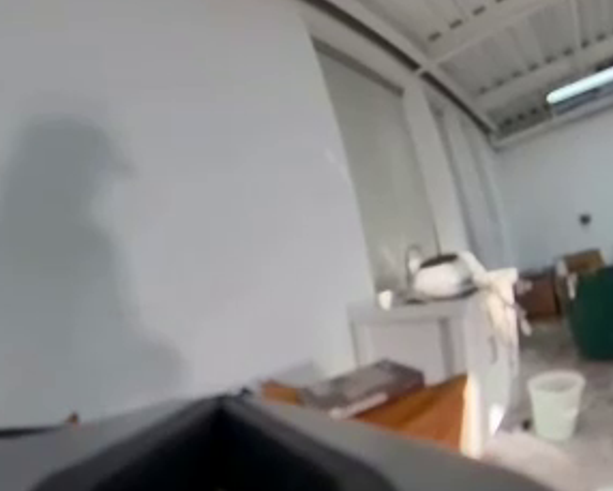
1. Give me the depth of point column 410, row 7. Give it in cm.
243.6 centimetres
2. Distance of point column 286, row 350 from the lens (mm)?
1149 millimetres
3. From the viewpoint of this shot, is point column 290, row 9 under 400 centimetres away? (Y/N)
Y
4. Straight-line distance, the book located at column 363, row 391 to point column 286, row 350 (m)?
0.532 metres
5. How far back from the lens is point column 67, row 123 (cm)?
73.3 centimetres
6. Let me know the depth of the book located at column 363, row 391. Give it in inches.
25.9 inches
